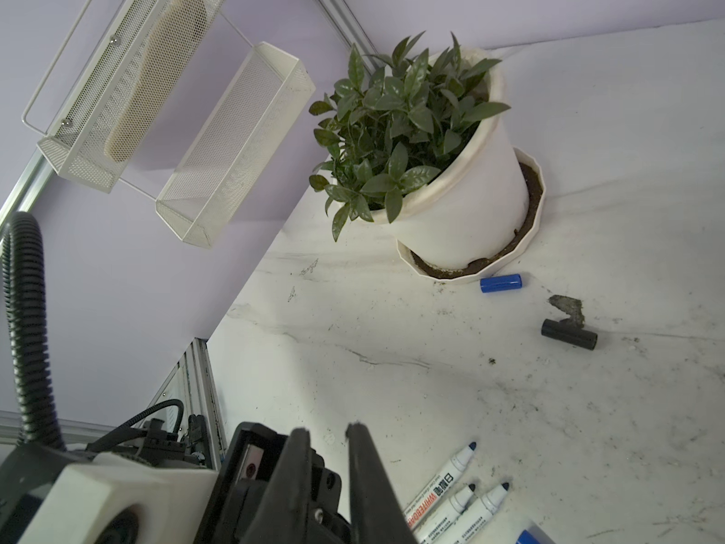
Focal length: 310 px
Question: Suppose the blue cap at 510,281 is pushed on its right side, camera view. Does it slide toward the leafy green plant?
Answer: yes

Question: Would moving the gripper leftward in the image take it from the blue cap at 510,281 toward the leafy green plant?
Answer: yes

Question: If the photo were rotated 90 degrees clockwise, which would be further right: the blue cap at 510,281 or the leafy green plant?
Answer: the leafy green plant

